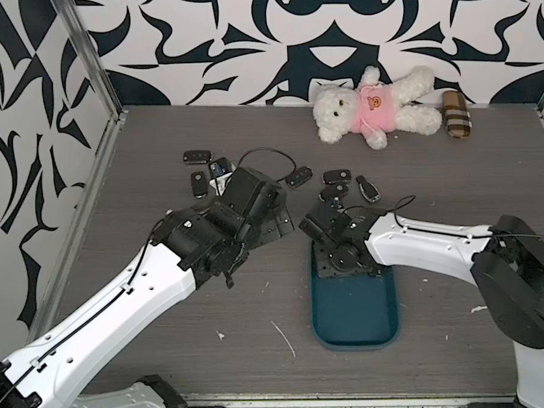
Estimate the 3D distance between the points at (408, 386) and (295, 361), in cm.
20.4
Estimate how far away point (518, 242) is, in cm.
52.3
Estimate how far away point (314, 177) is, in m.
1.079
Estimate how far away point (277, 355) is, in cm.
83.8
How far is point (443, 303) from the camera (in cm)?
89.8
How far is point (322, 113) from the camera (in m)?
1.114
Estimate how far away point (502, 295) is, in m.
0.492
